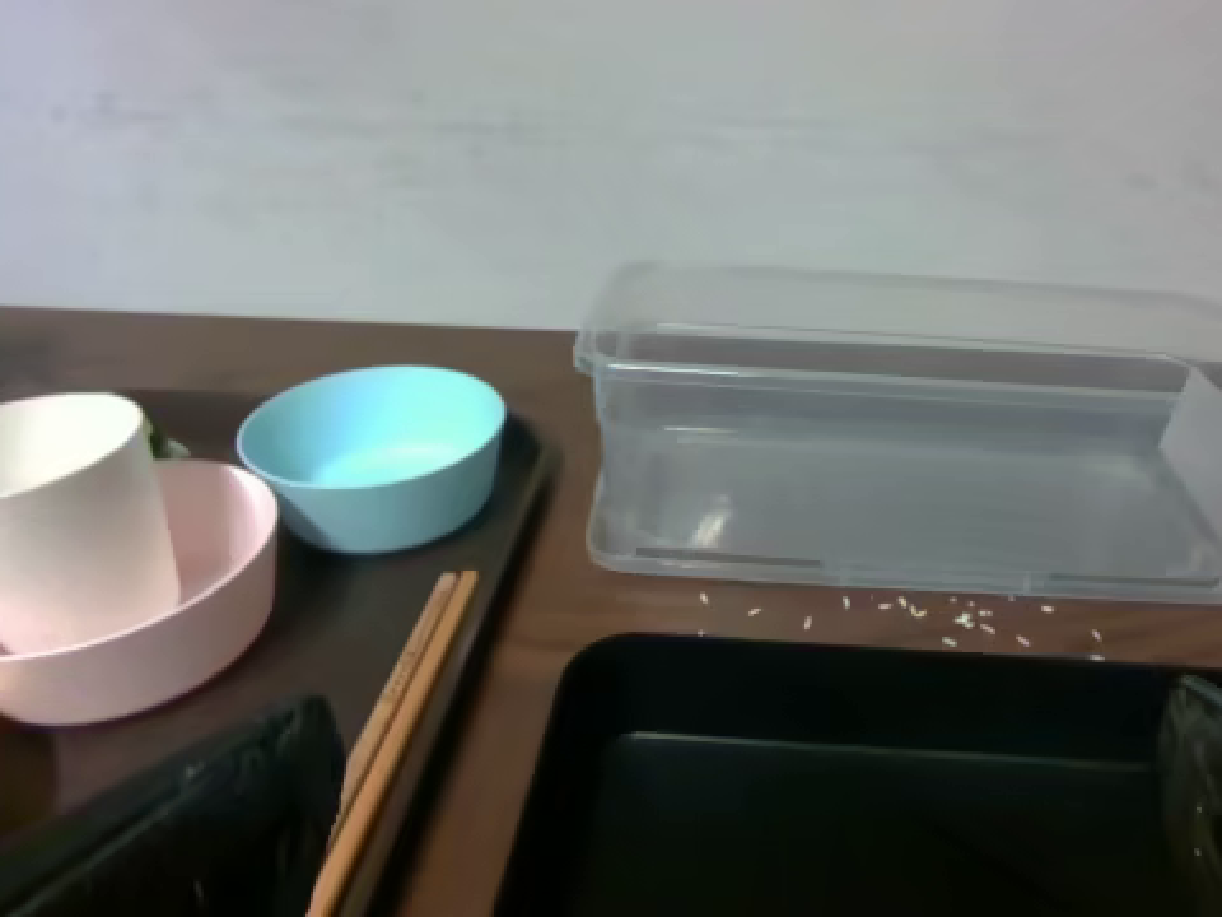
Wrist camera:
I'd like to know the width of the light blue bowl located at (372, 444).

Probably around 10.9cm.

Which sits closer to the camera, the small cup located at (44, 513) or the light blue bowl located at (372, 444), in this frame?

The small cup, by the look of it.

